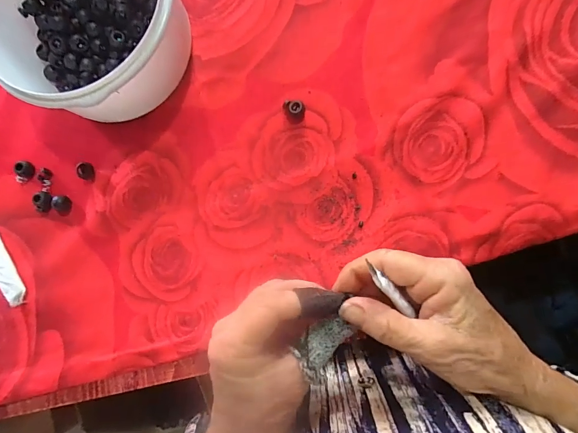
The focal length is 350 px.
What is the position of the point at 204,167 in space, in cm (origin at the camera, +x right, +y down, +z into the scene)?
(-7.7, -4.5, 31.3)

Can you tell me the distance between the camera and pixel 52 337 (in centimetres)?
31.0

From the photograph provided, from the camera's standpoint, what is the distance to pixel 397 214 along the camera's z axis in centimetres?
28.3

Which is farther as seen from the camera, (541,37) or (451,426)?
(541,37)

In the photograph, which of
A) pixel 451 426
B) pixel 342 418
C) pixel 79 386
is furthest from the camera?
pixel 79 386

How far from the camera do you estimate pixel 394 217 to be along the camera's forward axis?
283 millimetres

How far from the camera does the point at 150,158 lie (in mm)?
315

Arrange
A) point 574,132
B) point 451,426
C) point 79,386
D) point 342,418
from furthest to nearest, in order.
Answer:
point 79,386
point 574,132
point 342,418
point 451,426

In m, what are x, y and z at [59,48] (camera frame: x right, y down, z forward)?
(-0.204, -0.149, 0.303)

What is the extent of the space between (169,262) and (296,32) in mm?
236

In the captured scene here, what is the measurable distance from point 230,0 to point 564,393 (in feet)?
1.289

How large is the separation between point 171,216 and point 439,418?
25.1 cm

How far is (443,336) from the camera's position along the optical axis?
196 mm

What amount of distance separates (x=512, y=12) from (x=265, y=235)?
0.901 ft

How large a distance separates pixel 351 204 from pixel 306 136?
0.072m

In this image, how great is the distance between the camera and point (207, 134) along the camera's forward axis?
314 mm

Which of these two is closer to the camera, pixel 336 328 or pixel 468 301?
pixel 468 301

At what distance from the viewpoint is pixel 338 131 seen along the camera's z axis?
0.301 m

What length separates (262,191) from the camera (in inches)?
12.01

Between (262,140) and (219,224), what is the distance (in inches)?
3.29

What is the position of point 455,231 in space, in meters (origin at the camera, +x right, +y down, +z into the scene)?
(0.130, 0.012, 0.274)

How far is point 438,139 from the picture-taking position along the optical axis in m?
0.283

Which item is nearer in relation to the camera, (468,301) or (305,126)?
(468,301)
